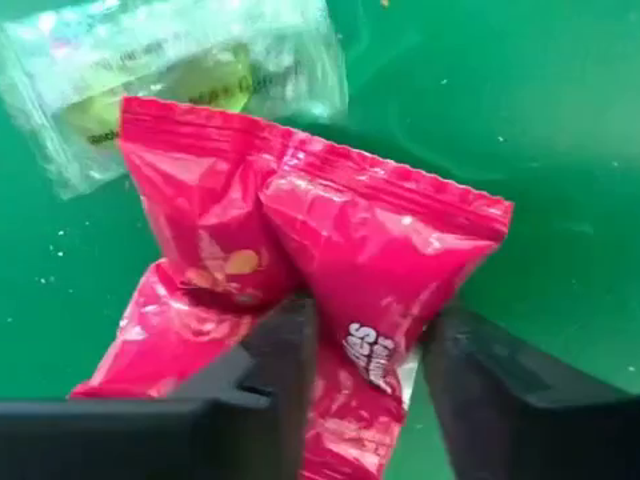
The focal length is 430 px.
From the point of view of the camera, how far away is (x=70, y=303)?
114 mm

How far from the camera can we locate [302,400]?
84 millimetres

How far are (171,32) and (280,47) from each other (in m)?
0.02

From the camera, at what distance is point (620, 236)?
8.4 cm

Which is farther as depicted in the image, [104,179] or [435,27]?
[104,179]

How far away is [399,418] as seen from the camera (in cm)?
9.1

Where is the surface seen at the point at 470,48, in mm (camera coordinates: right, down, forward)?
(28, -36, 79)

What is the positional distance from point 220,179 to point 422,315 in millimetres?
43

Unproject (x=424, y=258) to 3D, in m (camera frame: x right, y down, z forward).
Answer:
(0.017, 0.003, 0.071)

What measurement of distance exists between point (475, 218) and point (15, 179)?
10.5cm

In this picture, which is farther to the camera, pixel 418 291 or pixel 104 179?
pixel 104 179

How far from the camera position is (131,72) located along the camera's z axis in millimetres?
89

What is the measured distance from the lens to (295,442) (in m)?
0.08

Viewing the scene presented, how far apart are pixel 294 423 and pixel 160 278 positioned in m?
0.04

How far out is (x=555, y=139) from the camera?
81 mm

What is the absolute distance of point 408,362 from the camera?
0.09 metres

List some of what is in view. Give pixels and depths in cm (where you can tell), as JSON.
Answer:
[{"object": "clear pale candy", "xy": [164, 67]}, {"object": "red candy", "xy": [310, 254], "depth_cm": 7.6}]
